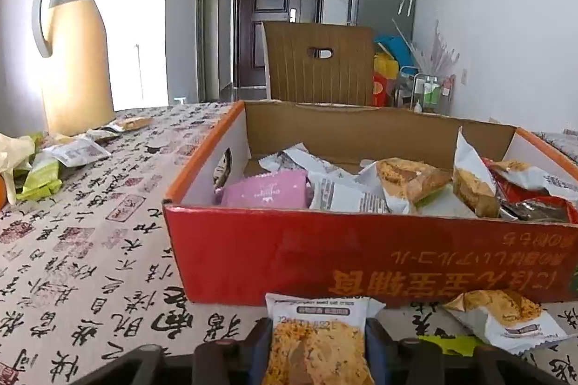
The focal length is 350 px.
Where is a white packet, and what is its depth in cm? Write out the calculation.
Position in the image: (343, 195)
Edge pixels: (313, 191), (383, 197)
Span in the image = sqrt((383 - 313)^2 + (197 - 191)^2) = 70 px
Physical span ≈ 4.6 cm
Depth = focal length * physical span / span in the image = 350 * 4.6 / 70 = 23.0 cm
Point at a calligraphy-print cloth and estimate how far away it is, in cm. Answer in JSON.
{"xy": [66, 282], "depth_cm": 20.0}
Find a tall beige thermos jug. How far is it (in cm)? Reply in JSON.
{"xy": [71, 40], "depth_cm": 38.5}
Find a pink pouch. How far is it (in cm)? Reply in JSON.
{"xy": [280, 189], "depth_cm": 22.2}
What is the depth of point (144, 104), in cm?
236.9
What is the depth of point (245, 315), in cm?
19.4
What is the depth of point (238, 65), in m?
4.065
